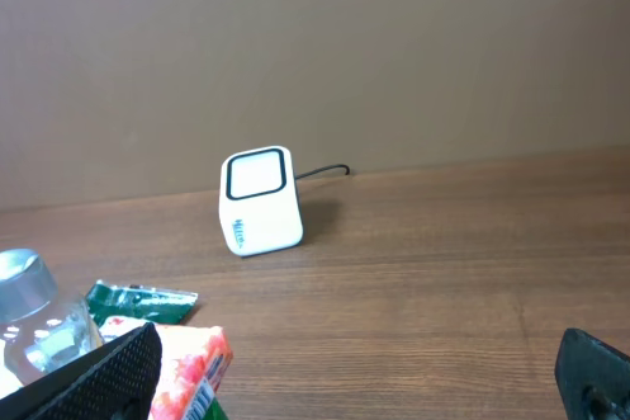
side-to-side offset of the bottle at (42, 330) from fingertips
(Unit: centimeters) left: 16.2 centimeters
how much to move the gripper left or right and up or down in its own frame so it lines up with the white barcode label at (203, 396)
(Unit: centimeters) left: 7.4 centimeters, down: 9.5 centimeters
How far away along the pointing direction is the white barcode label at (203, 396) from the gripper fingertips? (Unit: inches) around 2.5 inches
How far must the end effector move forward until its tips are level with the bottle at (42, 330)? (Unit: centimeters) around 8.8 centimeters
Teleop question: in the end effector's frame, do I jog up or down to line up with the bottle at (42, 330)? down
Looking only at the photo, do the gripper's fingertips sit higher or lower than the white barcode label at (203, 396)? higher
